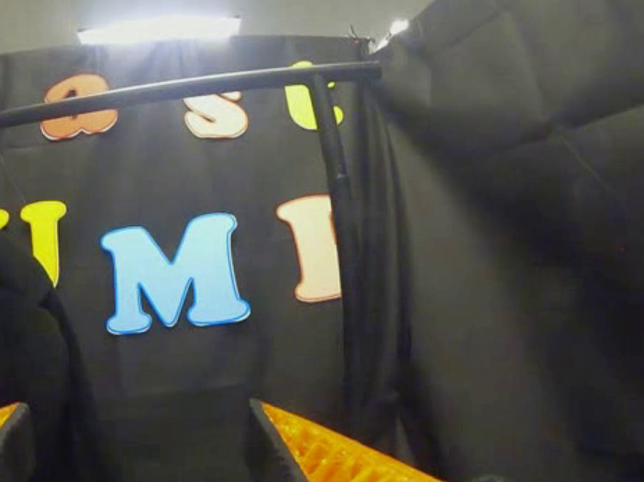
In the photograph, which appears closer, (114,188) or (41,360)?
(41,360)

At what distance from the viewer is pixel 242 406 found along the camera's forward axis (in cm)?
98.6

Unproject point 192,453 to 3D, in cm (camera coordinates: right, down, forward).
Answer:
(-25.4, 57.0, 91.5)

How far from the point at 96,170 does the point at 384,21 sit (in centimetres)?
309.5

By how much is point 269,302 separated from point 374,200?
0.431 meters

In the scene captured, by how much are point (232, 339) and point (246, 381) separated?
11.9 cm

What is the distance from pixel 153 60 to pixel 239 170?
0.536 metres

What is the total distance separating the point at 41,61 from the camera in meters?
1.128

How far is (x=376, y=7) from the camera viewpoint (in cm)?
307.6

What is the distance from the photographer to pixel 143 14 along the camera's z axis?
263.2cm

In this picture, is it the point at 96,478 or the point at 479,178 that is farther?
the point at 479,178

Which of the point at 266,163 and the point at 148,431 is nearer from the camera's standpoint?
the point at 148,431

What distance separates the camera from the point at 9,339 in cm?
33.7

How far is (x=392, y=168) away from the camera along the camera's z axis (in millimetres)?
1251

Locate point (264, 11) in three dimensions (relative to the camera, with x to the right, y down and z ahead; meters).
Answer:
(-0.274, -1.900, 2.913)

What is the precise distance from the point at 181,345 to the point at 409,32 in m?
1.167

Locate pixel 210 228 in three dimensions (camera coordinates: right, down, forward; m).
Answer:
(-0.276, -0.035, 1.086)

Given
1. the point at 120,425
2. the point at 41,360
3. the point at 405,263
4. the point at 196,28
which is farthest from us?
the point at 196,28

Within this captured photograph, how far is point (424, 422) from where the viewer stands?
3.173ft

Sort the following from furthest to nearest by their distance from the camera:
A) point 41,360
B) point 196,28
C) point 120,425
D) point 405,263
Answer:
point 196,28 > point 405,263 > point 120,425 > point 41,360

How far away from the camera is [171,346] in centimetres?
97.6

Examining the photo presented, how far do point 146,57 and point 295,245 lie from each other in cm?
83.3

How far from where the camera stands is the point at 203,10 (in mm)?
2749
